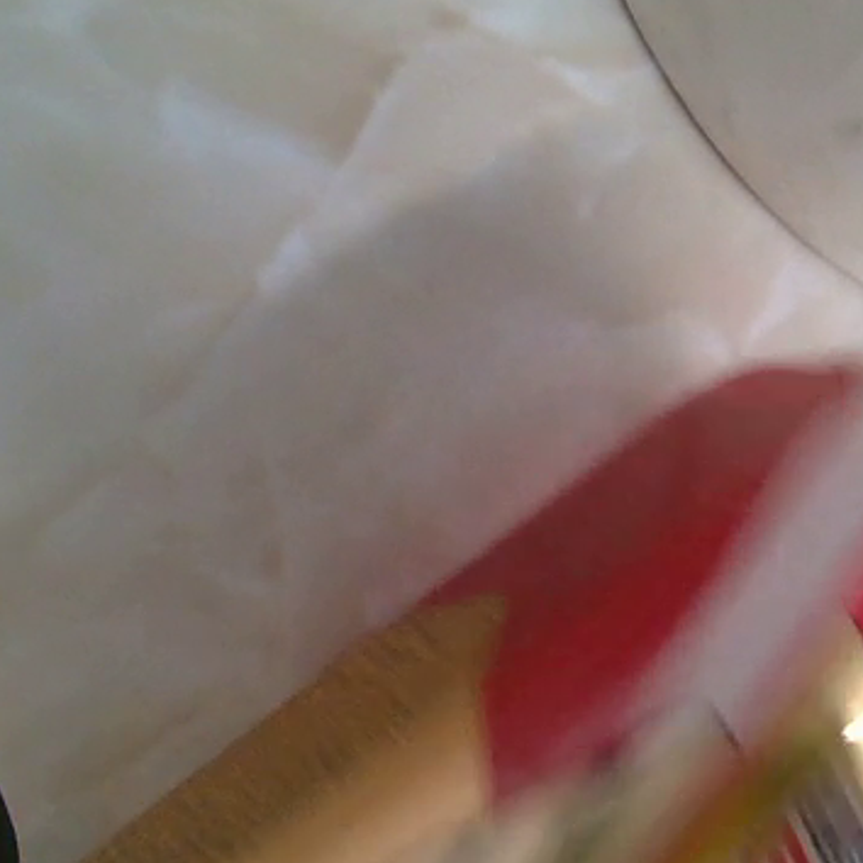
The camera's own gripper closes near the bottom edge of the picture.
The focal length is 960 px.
which way to nudge the arm for the blurred bottle @ (739,720), left or right Answer: I'm going with right.
How far in the gripper's pointing direction does the blurred bottle @ (739,720) lie beyond the fingertips? Answer: That'd be 0.7 cm.
